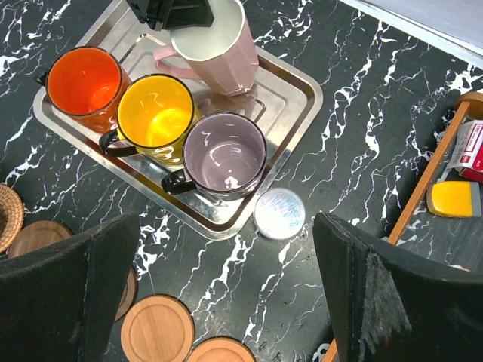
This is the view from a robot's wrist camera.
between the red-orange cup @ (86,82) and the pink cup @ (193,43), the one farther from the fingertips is the red-orange cup.
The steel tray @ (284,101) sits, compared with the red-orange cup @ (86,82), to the right in the photo.
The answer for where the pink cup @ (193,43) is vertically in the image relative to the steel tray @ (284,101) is up.
